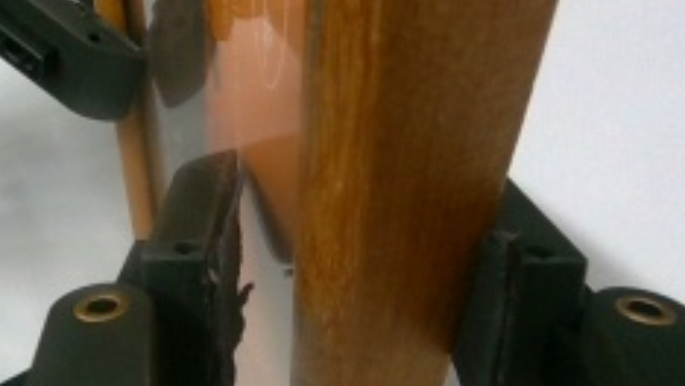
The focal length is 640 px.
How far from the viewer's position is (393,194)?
70mm

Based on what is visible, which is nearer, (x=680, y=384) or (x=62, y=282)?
(x=680, y=384)

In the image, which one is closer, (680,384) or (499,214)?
(680,384)

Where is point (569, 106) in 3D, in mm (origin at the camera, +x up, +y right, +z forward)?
(35, 90, 265)

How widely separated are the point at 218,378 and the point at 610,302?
45mm

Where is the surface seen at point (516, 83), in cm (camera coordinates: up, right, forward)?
(1.2, 1.8, 6.9)

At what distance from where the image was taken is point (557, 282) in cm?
7.4

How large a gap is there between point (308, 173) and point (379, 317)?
2.1cm

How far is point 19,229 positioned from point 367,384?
0.225 meters

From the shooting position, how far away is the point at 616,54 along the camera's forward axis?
283 millimetres

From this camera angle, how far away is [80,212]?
263mm

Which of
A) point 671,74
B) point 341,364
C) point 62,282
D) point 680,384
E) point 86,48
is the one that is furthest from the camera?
point 671,74

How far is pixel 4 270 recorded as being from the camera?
246 mm

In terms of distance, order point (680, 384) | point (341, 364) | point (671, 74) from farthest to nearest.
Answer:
point (671, 74)
point (341, 364)
point (680, 384)

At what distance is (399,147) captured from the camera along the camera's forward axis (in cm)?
6.7

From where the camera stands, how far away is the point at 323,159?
0.068m

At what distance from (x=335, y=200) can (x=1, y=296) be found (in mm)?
217

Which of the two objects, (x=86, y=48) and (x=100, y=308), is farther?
(x=86, y=48)

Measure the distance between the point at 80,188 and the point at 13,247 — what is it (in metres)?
0.038

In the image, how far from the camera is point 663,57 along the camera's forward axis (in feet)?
0.913

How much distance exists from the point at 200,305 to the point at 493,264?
0.115ft

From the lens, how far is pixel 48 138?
0.301 meters

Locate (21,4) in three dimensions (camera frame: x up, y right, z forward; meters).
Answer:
(0.043, -0.072, 0.135)
